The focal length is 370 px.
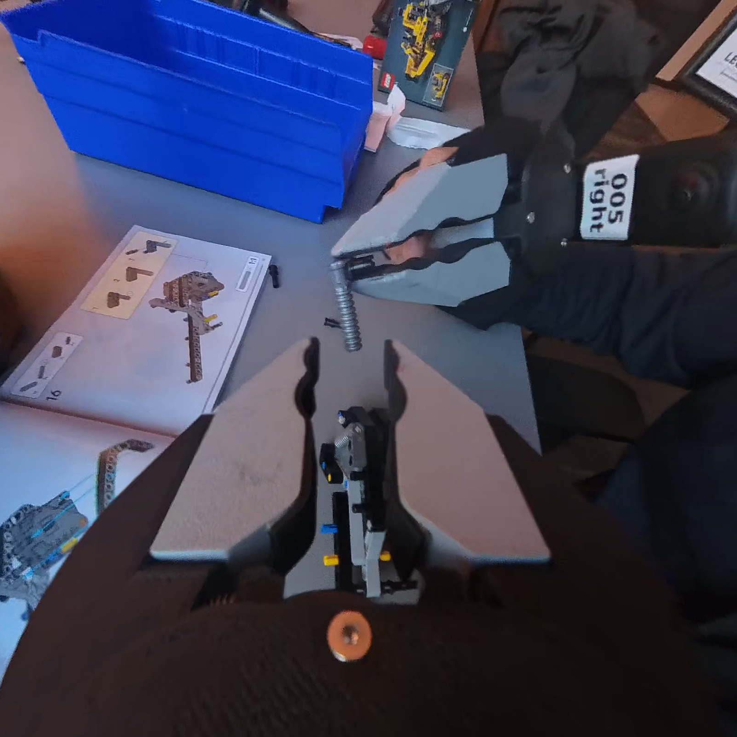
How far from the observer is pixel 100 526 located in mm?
65

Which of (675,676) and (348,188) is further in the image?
(348,188)

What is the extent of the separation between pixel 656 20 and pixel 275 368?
125.5 cm

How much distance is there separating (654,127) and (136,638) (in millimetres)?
5187

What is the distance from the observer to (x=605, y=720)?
4.3 cm

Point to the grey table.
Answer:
[452, 355]

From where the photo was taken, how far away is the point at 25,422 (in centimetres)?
19.4

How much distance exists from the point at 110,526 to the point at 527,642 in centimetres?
7.0

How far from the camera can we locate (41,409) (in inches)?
8.69

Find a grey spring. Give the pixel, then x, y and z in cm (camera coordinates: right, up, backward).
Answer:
(348, 312), at (-0.9, 2.1, -14.3)

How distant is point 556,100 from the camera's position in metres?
0.85

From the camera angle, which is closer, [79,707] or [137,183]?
[79,707]

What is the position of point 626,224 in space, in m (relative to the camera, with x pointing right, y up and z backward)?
(0.132, 0.075, -0.200)

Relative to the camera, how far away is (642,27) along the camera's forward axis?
0.83m

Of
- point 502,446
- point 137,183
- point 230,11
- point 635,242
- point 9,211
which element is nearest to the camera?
point 502,446

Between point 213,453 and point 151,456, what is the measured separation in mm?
145

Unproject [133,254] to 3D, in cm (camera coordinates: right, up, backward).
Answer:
(-20.4, 9.8, -31.4)

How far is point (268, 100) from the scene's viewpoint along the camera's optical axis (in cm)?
47.7

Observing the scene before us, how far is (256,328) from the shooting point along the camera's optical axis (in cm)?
30.3
